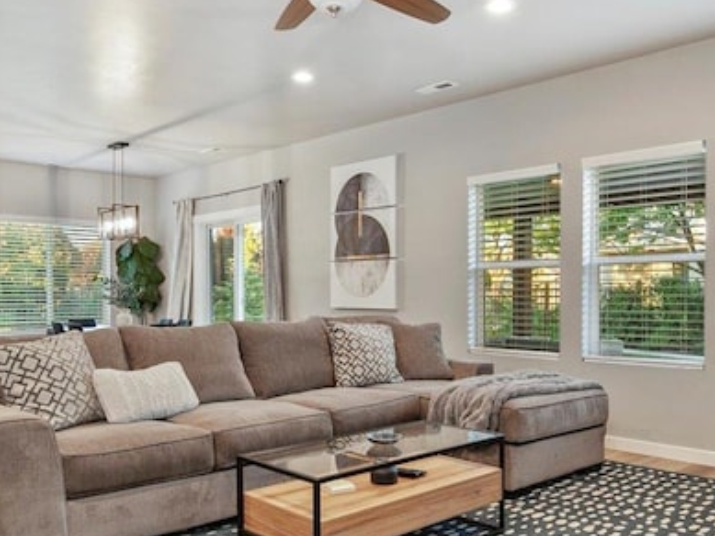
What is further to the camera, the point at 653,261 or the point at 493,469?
the point at 653,261

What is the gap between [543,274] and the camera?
17.5ft

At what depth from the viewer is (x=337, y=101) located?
231 inches

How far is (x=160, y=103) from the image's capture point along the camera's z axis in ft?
19.4

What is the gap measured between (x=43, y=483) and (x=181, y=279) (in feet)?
20.8

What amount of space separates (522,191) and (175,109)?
9.81 ft

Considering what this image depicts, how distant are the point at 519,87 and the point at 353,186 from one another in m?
1.97

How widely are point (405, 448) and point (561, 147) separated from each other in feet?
9.93

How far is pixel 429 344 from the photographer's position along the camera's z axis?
4.99m

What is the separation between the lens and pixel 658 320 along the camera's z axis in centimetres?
469

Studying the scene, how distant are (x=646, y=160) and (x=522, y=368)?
5.85 feet

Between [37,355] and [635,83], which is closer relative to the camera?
[37,355]

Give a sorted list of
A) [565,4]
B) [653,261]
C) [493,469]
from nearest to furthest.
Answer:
1. [493,469]
2. [565,4]
3. [653,261]

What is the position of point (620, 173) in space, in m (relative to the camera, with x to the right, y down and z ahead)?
(1.82, -0.66, 4.88)

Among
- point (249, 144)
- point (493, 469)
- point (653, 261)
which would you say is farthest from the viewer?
point (249, 144)

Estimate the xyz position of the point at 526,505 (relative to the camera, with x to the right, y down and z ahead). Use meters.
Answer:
(0.85, 1.20, 3.57)

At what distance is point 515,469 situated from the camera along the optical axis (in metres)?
3.67

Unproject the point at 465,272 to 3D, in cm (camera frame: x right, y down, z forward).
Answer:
(90, 4, 585)

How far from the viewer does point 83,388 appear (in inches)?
135

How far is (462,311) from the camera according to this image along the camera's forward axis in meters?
5.87

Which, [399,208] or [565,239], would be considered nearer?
[565,239]

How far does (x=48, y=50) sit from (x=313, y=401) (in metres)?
2.76

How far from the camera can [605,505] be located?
11.6ft
